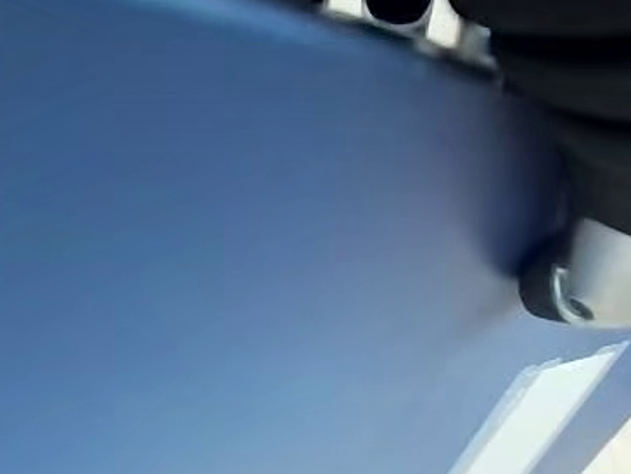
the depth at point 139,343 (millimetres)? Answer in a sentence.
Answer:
The range from the camera to point 139,343 is 71 millimetres.
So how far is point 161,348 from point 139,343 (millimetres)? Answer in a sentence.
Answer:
The distance from point 161,348 to point 139,343 is 3 millimetres.
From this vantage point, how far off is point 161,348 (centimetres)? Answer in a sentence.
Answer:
In this image, the depth of point 161,348 is roughly 7 centimetres.
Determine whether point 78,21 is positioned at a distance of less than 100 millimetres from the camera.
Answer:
Yes.
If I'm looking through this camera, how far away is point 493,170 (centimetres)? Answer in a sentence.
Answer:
From where the picture was taken, point 493,170 is about 9 centimetres away.
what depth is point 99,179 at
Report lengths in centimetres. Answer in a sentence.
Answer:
Along the camera's viewing axis, point 99,179 is 6 centimetres out.
